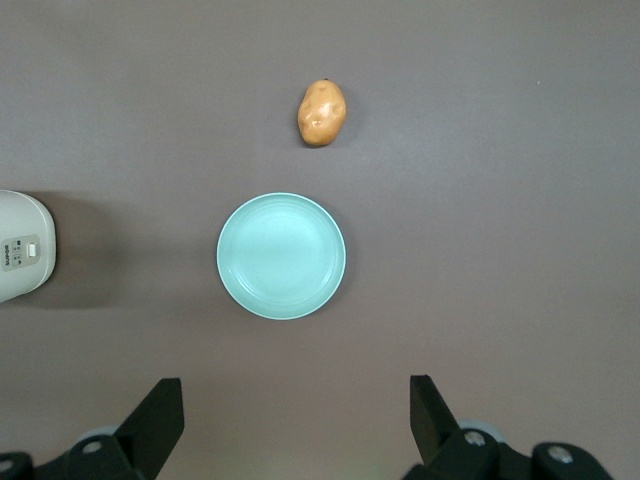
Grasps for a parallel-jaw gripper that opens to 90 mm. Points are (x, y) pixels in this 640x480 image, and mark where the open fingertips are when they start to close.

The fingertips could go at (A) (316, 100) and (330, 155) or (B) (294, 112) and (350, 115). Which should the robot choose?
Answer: B

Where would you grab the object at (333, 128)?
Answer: [[291, 114], [352, 113]]

